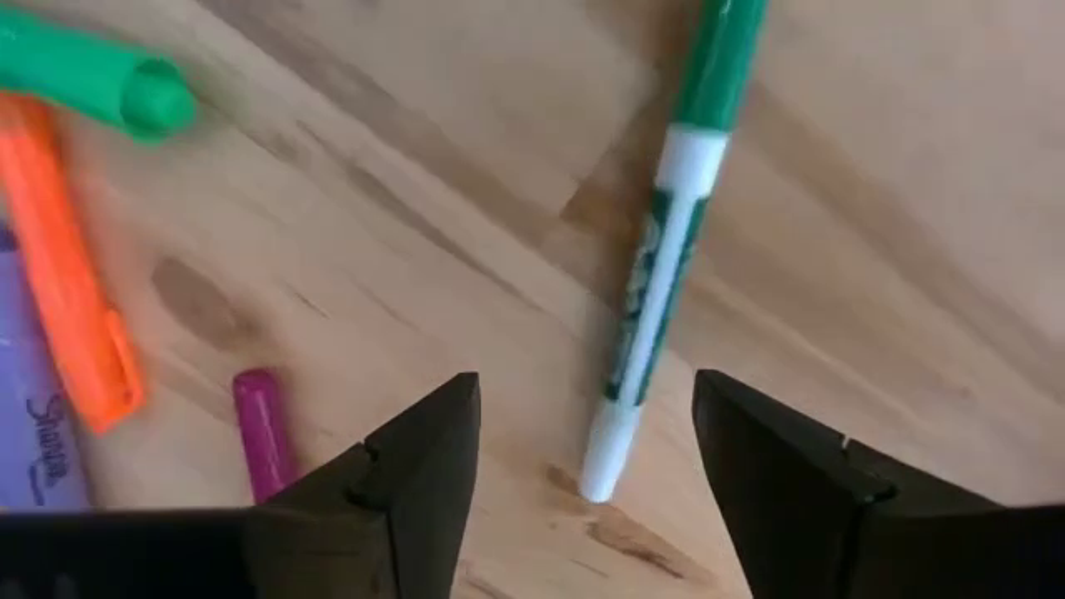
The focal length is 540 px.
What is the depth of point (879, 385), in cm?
12.2
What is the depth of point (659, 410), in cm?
13.2
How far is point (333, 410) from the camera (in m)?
0.144
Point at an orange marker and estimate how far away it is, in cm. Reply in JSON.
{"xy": [75, 285], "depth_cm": 13.0}
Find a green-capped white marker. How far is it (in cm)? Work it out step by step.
Location: (656, 285)
Edges: (640, 241), (692, 255)
Span in the image = √((692 − 640)² + (255 − 241)²) = 54 px
Physical span ≈ 1.1 cm
Depth = focal length × physical span / span in the image = 540 × 1.1 / 54 = 11.0 cm
